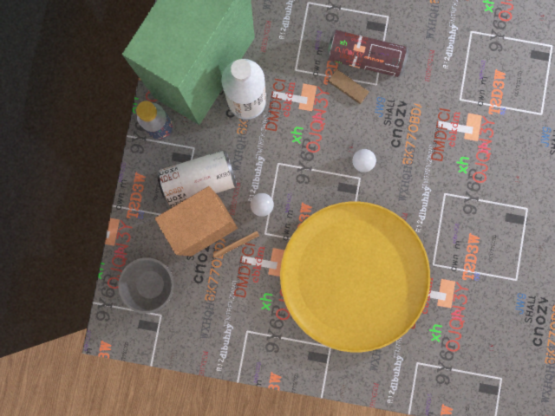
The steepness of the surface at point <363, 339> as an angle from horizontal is 21 degrees.
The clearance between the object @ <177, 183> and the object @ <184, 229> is 0.5 cm.
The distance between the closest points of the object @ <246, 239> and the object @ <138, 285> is 7.7 cm.
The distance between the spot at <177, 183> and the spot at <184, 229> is 14.1 cm.
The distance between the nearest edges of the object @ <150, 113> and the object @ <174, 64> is 1.6 cm.
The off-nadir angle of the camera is 5 degrees.
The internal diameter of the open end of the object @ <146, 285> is 8.5 cm.
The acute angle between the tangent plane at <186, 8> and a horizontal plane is 0 degrees.
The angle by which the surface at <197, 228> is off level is 0 degrees.
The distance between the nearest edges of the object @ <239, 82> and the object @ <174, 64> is 1.4 cm.
